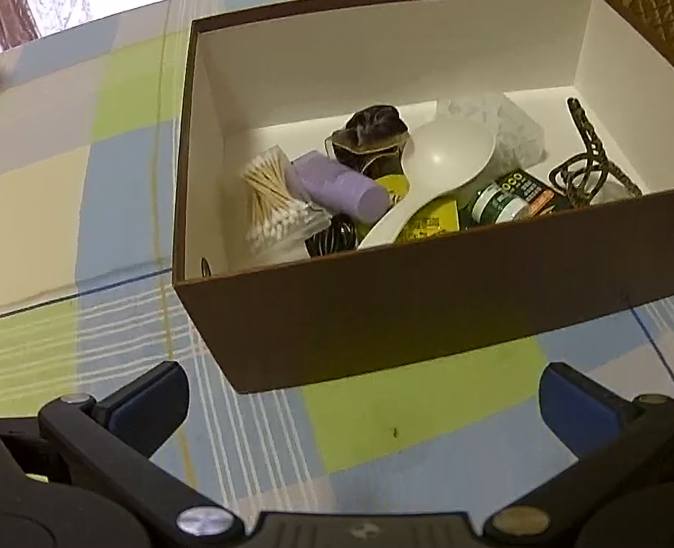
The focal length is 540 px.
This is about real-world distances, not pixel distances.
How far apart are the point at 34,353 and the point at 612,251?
1.228 feet

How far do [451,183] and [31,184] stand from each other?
0.371 metres

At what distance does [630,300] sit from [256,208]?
0.260 m

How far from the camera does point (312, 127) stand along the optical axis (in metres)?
0.445

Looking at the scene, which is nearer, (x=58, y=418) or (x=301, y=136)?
(x=58, y=418)

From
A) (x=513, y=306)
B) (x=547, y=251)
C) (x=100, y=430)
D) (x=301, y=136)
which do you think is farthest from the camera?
(x=301, y=136)

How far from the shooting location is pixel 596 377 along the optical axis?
0.976 ft

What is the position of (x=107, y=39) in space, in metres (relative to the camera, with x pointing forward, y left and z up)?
(0.578, 0.288, 0.284)

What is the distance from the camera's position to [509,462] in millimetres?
275

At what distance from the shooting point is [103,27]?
1.966 feet

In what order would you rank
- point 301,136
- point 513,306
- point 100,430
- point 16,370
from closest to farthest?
point 100,430 < point 513,306 < point 16,370 < point 301,136

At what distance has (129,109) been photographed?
0.487 m

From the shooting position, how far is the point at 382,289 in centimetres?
24.5

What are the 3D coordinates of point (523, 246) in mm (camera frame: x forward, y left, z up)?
(237, -86, 12)

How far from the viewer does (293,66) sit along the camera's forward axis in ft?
1.322

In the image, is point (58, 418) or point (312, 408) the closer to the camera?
point (58, 418)

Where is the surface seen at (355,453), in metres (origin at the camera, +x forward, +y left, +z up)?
(0.288, -0.009, -0.100)

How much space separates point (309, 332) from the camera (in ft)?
0.868

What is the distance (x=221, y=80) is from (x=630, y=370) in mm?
365

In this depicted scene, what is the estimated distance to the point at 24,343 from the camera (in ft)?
1.122

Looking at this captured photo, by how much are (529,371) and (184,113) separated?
0.256 metres

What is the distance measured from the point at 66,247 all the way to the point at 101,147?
0.116 meters

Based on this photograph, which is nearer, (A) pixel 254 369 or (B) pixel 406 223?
(A) pixel 254 369
